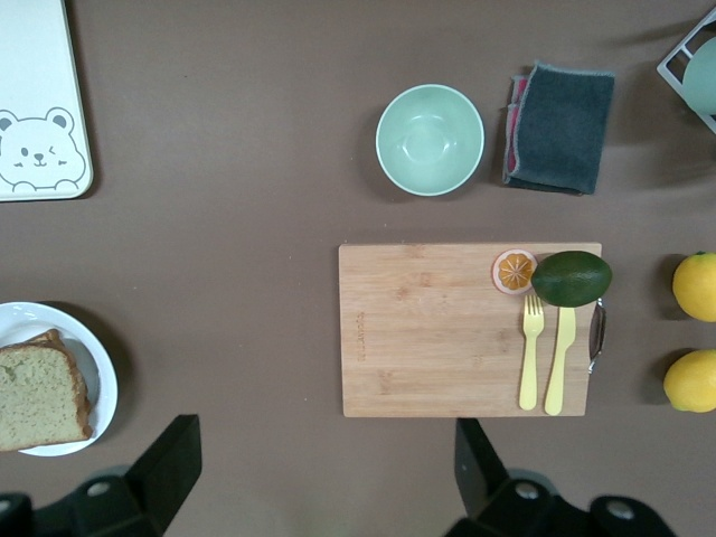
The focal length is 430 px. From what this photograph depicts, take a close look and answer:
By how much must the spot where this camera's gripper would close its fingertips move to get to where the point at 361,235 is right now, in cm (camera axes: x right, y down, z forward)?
(1.2, -10.5, 39.7)

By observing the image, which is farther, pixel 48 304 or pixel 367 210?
pixel 48 304

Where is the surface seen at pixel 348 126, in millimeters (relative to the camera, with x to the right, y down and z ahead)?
(-15, -177, 535)

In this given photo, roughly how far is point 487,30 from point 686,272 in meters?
0.379

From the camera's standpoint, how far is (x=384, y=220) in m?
0.556

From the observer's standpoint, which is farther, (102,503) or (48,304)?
(48,304)

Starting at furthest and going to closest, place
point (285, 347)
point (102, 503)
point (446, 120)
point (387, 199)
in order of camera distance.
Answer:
point (285, 347) → point (387, 199) → point (446, 120) → point (102, 503)

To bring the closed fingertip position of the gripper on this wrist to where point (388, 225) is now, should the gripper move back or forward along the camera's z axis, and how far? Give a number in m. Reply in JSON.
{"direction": "forward", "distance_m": 0.393}

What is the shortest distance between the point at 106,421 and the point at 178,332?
0.512ft

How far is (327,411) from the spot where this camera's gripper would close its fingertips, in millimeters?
469

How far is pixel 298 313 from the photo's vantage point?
1.916 feet

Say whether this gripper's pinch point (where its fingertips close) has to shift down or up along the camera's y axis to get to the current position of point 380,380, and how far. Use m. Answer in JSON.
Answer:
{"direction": "down", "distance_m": 0.090}

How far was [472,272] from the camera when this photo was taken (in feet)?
1.807

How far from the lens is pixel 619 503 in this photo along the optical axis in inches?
3.81

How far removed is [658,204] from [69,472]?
2.977 ft

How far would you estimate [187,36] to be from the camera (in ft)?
1.708

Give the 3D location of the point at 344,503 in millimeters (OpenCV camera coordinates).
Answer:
(-25, 347, 639)

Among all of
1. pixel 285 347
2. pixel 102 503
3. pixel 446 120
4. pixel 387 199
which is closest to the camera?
pixel 102 503

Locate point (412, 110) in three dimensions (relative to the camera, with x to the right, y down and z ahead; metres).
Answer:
(0.060, -0.186, 0.501)

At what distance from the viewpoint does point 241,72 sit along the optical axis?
20.73 inches

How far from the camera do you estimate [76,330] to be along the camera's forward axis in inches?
22.43

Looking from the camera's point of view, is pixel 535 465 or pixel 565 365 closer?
pixel 565 365

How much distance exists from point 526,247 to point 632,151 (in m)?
0.174

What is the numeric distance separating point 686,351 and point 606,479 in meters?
0.213

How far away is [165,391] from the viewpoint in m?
0.614

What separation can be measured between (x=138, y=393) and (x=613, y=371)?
665 millimetres

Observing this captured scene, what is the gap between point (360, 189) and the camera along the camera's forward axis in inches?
21.62
